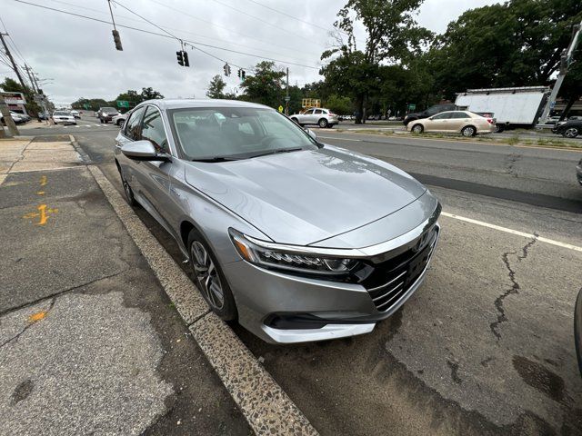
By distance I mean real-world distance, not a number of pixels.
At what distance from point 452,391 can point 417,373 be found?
191 mm

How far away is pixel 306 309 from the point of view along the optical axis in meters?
1.46

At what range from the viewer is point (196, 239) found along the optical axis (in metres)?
1.97

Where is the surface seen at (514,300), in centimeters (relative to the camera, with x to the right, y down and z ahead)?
(188, 69, 231)

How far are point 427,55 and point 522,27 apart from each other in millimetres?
10865

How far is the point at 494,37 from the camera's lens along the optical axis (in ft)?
104

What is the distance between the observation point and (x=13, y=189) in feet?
17.0

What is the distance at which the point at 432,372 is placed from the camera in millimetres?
1713

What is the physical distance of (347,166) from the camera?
236 cm

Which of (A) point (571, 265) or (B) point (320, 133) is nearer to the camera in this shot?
(A) point (571, 265)

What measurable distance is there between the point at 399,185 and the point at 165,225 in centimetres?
217

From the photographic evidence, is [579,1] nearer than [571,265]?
No

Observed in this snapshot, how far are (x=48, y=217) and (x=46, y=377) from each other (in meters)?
3.17

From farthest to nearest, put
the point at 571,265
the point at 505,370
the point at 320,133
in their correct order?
the point at 320,133
the point at 571,265
the point at 505,370

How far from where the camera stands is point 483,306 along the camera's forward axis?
224cm

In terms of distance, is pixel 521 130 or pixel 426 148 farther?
pixel 521 130

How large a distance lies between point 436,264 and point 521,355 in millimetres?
1047

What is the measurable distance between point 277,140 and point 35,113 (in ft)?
230

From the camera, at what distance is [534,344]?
6.22 ft

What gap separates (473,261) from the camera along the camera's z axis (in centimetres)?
285

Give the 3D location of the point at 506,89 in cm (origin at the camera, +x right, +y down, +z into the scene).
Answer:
(1654, -989, 2111)

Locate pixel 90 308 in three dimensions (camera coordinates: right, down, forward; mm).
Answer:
(-1625, 733, 2225)

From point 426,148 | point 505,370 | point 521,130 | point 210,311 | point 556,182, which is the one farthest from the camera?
point 521,130
